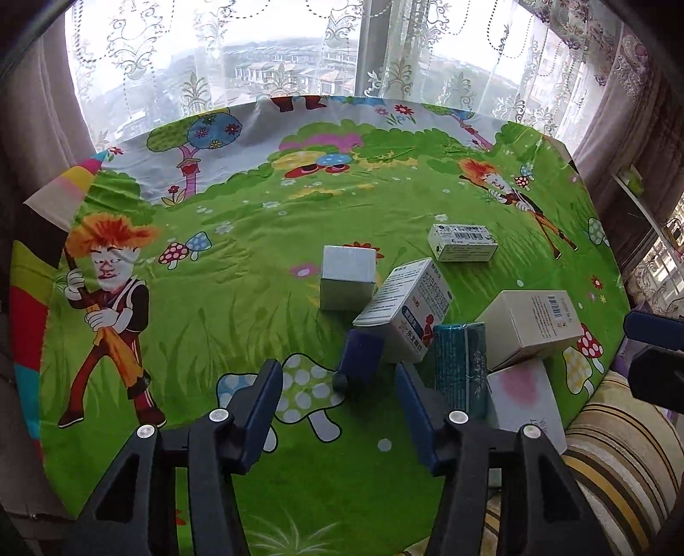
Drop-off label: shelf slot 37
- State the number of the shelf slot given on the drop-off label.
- The shelf slot number is 37.
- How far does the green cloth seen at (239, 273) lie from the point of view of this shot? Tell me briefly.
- About 0.238 m.
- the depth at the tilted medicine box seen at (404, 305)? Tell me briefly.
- Close to 0.165 m.
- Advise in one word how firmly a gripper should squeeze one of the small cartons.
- Gently
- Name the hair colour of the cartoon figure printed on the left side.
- Orange-red
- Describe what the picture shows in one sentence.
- A robot's dark grippers reach over a cartoon-printed cloth with several small boxes on it, in front of a window with patterned sheer curtains.
